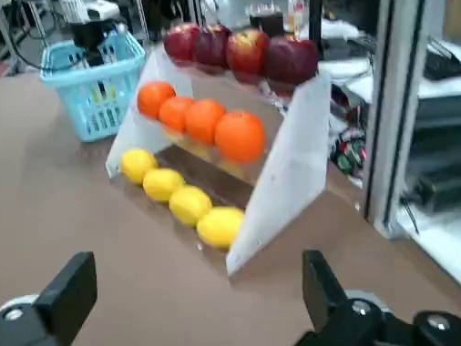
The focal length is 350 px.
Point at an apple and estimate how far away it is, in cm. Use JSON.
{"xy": [248, 45], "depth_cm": 51.7}
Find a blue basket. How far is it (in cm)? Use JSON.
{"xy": [96, 95], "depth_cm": 75.8}
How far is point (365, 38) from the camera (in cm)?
118.9
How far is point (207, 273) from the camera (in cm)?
48.3
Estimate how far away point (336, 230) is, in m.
0.53
